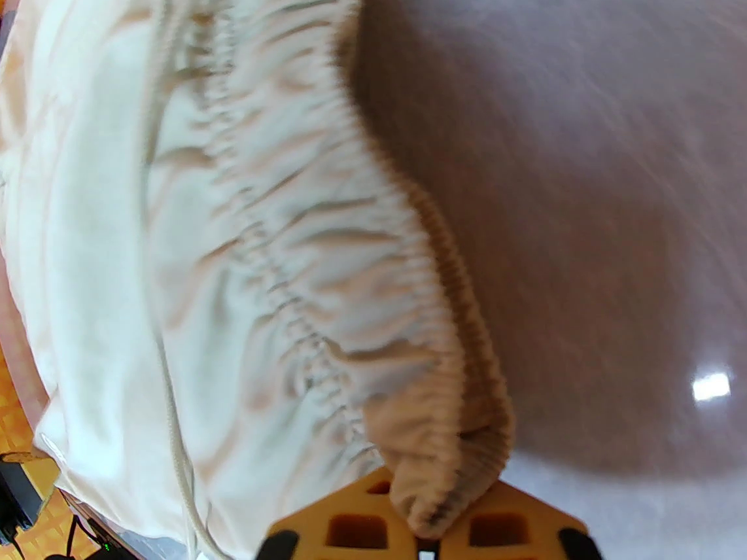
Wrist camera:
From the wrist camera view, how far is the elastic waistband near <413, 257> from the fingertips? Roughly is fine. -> 47 mm
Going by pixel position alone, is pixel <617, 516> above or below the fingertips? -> below
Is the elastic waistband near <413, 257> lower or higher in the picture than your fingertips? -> higher
